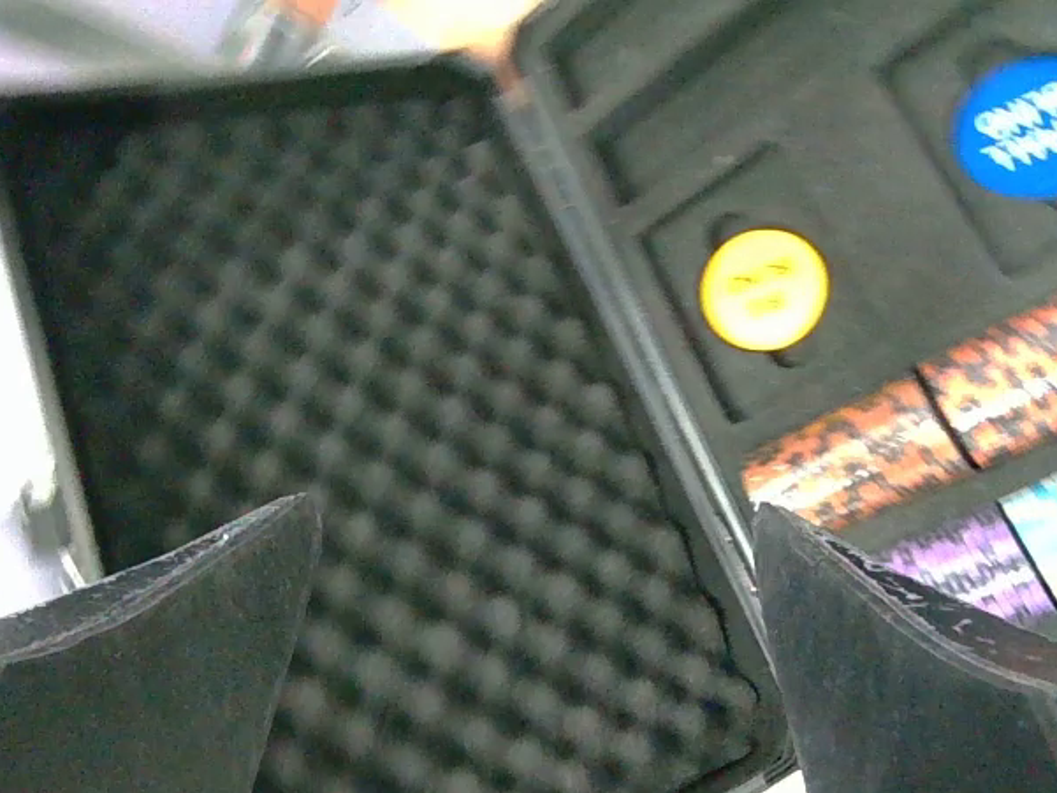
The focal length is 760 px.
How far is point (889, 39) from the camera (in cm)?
26.7
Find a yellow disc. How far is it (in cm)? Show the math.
Location: (765, 280)
Opposite edges: (700, 290), (827, 290)
Span in pixels = 827 - 700 = 127 px
True span ~ 5.1 cm
Depth = focal length * true span / span in pixels = 760 * 5.1 / 127 = 30.5 cm
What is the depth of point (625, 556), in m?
0.301
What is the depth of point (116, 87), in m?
0.289
